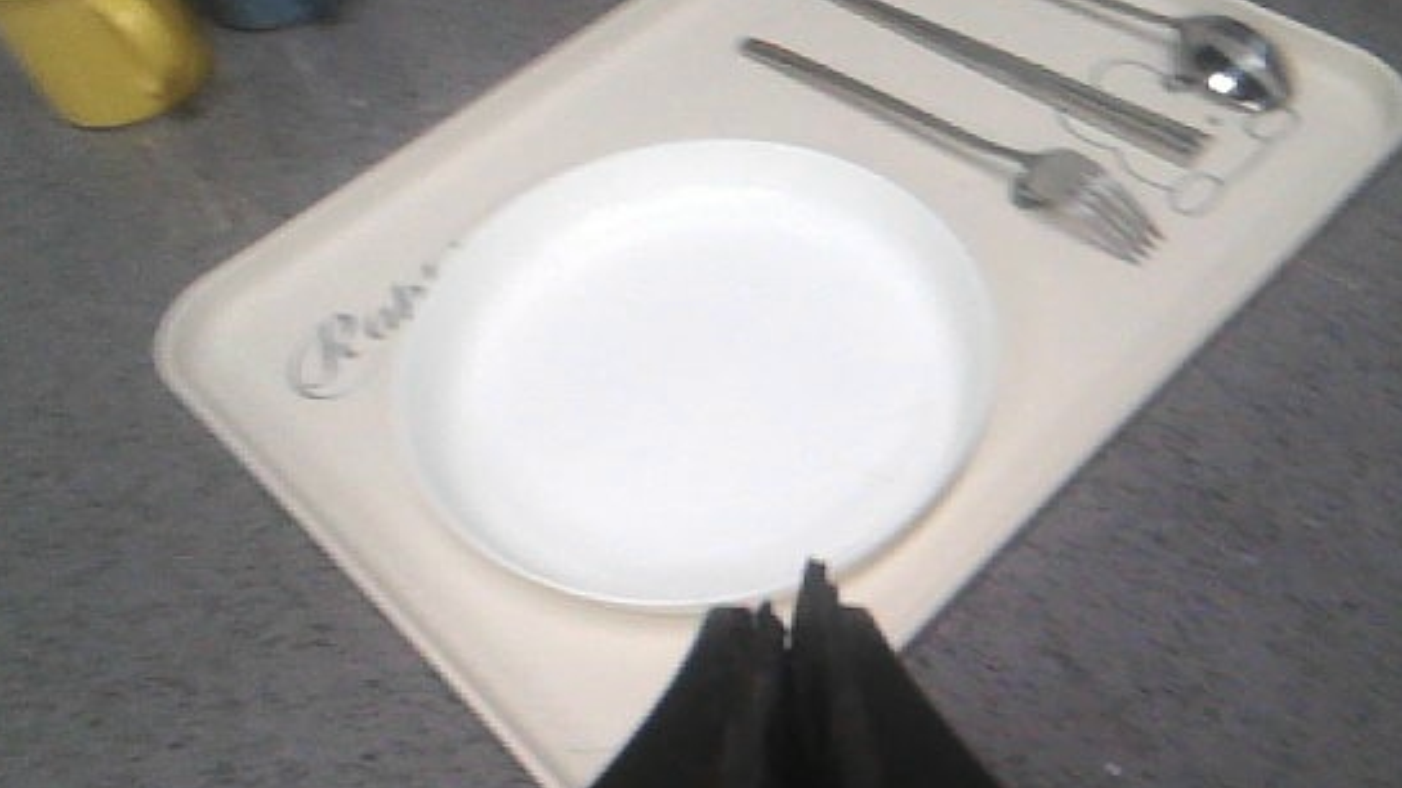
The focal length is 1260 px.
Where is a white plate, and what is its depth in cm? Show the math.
Position in the image: (697, 374)
Edges: (400, 374), (990, 374)
Apparent size = 990 - 400 = 590 px
True size ~ 18.1 cm
Distance = focal length * true size / apparent size = 1260 * 18.1 / 590 = 38.7 cm
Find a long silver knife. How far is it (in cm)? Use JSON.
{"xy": [1166, 137], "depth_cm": 45.1}
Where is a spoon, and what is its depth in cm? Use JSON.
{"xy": [1222, 60], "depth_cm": 46.4}
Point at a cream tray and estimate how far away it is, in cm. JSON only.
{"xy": [279, 343], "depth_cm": 42.7}
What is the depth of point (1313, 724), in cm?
32.0
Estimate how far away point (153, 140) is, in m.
0.51
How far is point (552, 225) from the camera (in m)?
0.44
